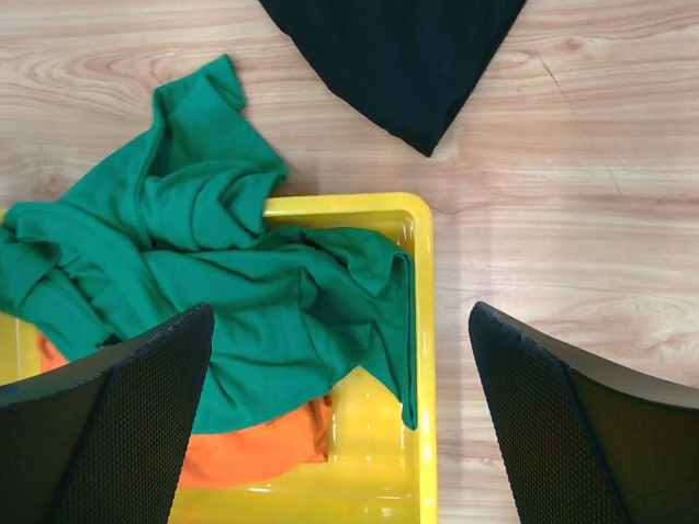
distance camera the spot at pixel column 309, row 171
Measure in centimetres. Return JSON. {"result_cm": 33.2}
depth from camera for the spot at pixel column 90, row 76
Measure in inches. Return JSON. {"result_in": 13.9}
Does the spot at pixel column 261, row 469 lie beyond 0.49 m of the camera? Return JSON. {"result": false}
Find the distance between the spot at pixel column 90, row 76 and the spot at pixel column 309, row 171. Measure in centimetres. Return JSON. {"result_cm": 21.0}
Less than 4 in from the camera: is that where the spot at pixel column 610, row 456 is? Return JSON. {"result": true}
